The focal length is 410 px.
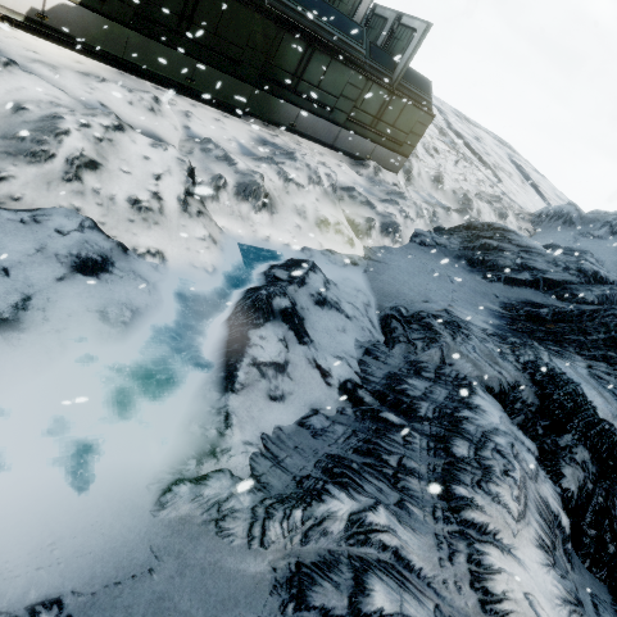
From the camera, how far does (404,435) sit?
16.9 feet

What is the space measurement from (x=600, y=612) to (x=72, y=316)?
6.41 m

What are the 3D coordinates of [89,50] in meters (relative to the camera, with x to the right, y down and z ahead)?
(-5.46, -6.41, 9.39)

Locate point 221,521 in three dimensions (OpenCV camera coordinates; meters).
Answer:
(-0.78, 1.86, 3.79)

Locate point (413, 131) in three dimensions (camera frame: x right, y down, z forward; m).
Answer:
(4.00, -6.80, 15.30)

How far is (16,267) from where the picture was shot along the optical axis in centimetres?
474

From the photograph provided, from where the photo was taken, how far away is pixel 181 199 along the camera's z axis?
724 centimetres

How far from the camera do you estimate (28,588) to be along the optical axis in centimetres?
299

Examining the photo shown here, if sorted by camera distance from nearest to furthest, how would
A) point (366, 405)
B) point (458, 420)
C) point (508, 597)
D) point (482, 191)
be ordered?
point (508, 597), point (458, 420), point (366, 405), point (482, 191)

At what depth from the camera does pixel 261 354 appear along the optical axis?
5637 mm

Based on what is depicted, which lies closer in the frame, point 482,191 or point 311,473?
point 311,473

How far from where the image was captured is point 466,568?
3752mm

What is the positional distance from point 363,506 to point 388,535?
310mm

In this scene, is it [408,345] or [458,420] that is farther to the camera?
[408,345]

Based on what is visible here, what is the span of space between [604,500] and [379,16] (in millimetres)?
16354

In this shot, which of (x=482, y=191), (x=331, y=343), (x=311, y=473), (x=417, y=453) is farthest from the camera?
(x=482, y=191)

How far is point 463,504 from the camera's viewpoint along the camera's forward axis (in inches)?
166

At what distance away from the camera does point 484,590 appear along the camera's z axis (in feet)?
11.9

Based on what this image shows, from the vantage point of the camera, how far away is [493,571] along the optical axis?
3.73m

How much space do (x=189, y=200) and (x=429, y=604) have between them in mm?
6748

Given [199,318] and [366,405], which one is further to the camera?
[199,318]

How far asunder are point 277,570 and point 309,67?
41.6 ft

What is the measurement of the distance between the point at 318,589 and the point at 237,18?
1221 cm
